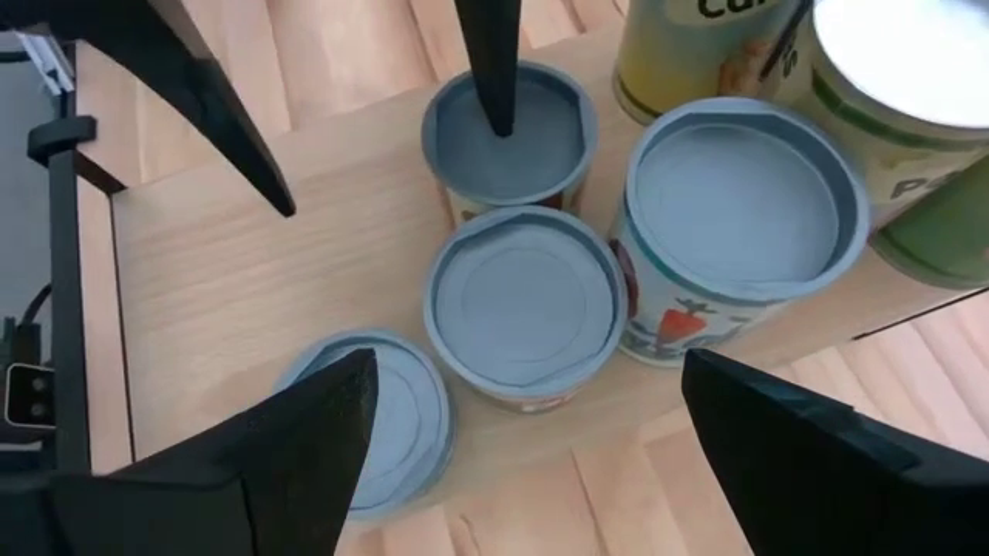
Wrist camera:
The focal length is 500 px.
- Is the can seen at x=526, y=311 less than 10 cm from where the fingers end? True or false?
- true
